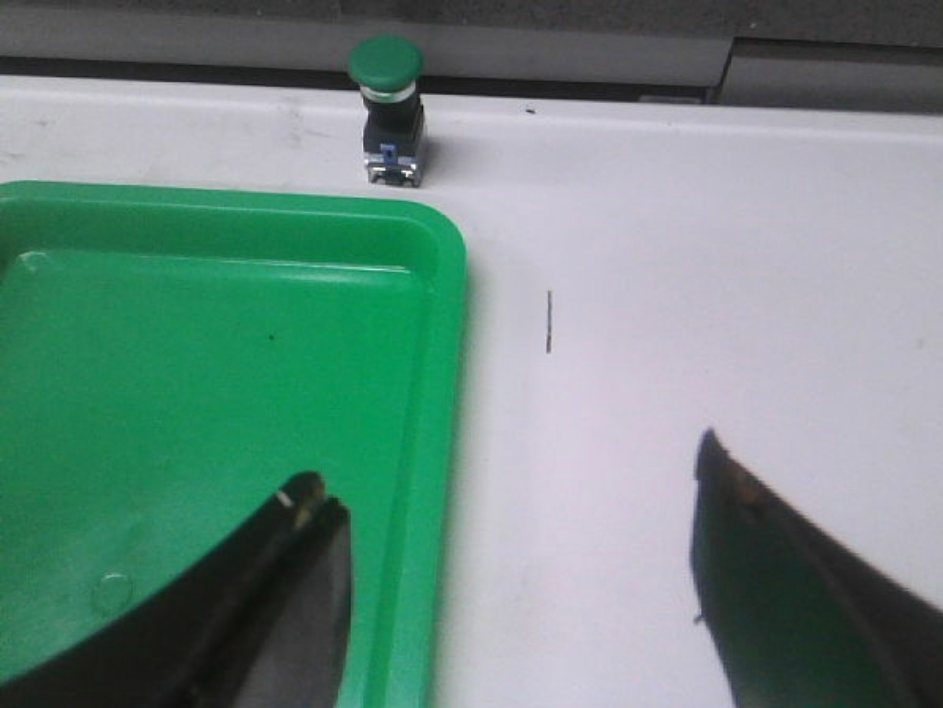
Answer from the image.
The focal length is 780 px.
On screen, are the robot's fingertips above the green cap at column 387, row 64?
no

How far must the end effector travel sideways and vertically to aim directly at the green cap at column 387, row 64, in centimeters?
6.1 centimetres left, 4.9 centimetres up

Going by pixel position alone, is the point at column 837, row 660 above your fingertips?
no

